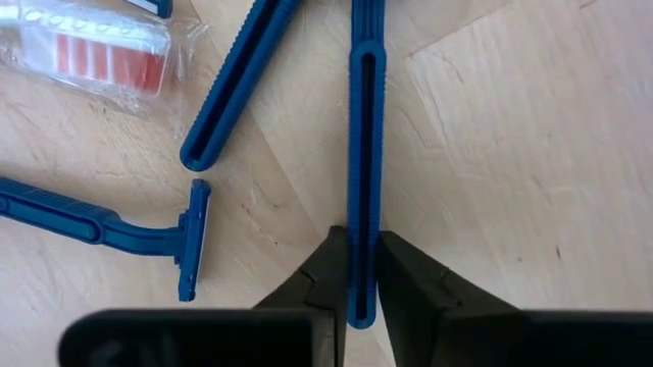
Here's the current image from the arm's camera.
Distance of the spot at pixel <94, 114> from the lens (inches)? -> About 3.6 inches.
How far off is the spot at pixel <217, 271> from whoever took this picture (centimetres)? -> About 10.5 centimetres.
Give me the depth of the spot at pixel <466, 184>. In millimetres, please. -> About 96 millimetres.
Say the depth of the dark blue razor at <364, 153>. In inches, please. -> About 3.5 inches.
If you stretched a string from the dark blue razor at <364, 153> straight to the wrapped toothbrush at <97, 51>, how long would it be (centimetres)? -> About 7.5 centimetres.
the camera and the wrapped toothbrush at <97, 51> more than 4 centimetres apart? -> Yes.
